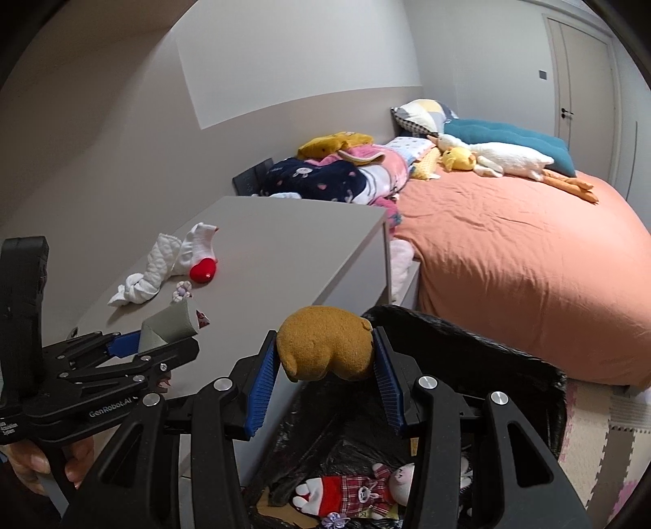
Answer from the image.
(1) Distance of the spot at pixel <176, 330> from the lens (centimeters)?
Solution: 15
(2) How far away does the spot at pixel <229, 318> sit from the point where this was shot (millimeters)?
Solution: 294
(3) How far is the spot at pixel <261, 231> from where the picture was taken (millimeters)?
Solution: 445
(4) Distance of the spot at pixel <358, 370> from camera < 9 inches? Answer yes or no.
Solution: Yes
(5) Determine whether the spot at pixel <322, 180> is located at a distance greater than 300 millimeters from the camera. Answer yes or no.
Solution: Yes
